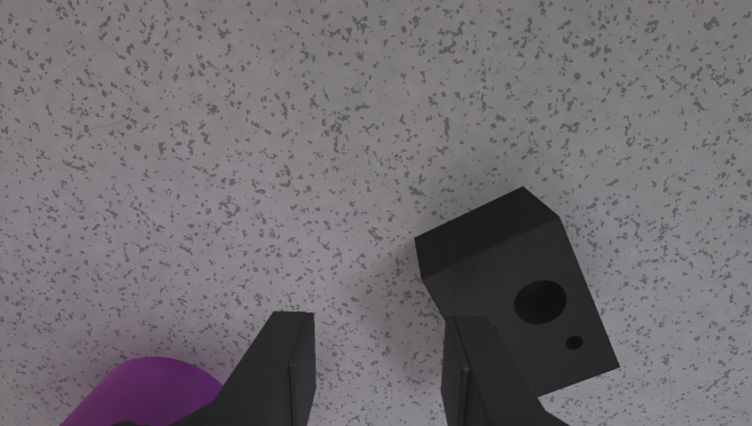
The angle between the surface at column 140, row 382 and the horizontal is 90 deg.
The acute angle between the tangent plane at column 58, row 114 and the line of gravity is 90 deg.
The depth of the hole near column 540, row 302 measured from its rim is 13 mm.
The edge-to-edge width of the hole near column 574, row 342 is 6 mm.
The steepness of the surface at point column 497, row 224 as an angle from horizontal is 90 deg.
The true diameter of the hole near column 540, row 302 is 17 mm.
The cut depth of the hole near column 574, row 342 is 5 mm.
